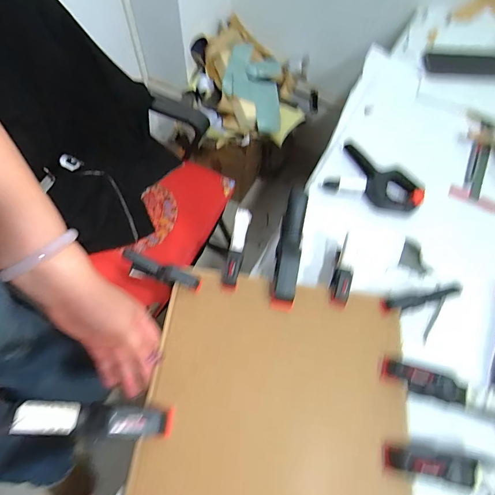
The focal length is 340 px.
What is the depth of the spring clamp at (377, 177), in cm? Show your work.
Edges: (342, 149), (424, 195)
Actual span: about 16.1 cm
Span in the image = sqrt((424 - 342)^2 + (195 - 149)^2) = 94 px
Distance = focal length * actual span / span in the image = 340 * 16.1 / 94 = 58.2 cm
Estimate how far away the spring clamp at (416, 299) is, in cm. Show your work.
Edges: (381, 307), (462, 288)
Actual span: about 11.6 cm
Span in the image = sqrt((462 - 381)^2 + (307 - 288)^2) = 83 px
Distance = focal length * actual span / span in the image = 340 * 11.6 / 83 = 47.5 cm
